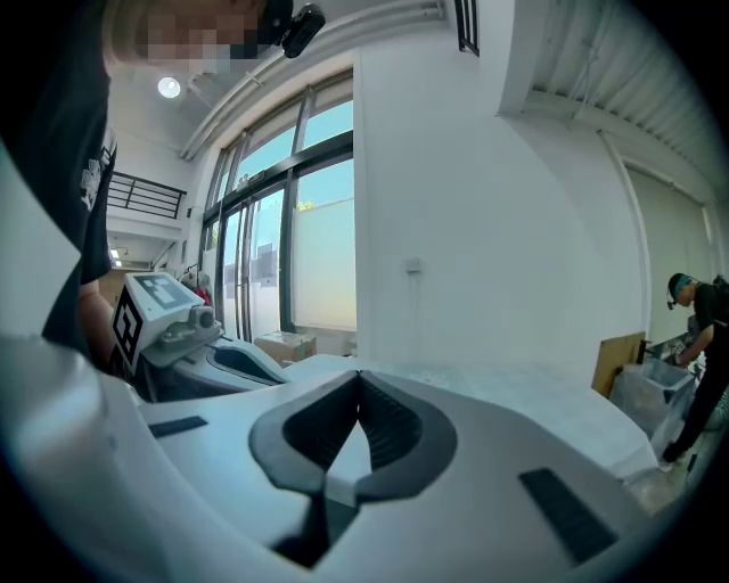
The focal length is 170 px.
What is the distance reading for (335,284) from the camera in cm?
154.7

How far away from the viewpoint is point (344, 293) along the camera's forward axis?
4.964 ft

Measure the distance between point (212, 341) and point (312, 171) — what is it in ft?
6.842

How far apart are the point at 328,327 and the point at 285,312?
0.519m

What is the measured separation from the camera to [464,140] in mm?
829

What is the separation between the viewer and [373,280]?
3.476 feet

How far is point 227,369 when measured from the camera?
0.399ft

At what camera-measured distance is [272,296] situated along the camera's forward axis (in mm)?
1813

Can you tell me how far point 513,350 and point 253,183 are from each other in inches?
122.86

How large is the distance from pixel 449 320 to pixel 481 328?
183mm

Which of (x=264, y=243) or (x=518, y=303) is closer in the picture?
(x=518, y=303)

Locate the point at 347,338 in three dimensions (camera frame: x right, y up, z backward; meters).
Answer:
(-0.133, -0.476, -1.520)

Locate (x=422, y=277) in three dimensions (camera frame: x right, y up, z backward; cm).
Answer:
(33.9, 5.3, -94.9)

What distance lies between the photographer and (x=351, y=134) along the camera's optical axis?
138.1cm

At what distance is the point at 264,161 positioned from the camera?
199.5cm

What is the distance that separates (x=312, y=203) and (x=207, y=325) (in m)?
1.813

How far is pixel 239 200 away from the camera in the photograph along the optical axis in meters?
2.110

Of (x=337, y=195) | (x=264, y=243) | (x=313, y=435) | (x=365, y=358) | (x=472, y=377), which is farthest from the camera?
(x=264, y=243)

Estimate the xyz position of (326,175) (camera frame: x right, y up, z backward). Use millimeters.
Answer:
(-385, 1177, -1625)

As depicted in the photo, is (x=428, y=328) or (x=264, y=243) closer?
(x=428, y=328)

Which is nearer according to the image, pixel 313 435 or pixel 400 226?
pixel 313 435

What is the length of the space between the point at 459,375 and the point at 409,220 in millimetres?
855

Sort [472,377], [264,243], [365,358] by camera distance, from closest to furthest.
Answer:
[472,377] < [365,358] < [264,243]
